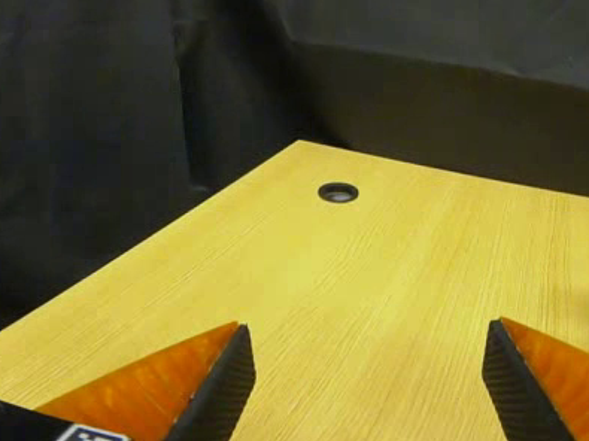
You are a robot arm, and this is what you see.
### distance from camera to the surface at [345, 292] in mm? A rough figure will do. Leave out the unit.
401

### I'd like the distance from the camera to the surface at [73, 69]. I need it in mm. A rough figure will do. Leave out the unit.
594

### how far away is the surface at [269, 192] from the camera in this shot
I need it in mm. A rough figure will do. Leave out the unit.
556

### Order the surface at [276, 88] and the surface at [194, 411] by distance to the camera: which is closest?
surface at [194, 411]

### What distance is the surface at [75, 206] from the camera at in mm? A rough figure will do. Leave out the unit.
682

